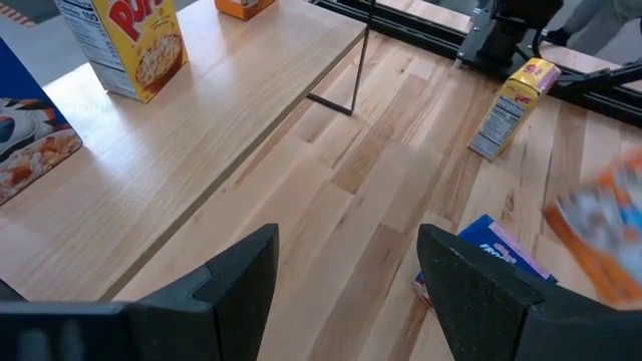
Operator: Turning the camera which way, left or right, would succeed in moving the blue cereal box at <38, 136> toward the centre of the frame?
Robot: left
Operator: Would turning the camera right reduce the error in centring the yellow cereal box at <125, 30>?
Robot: no
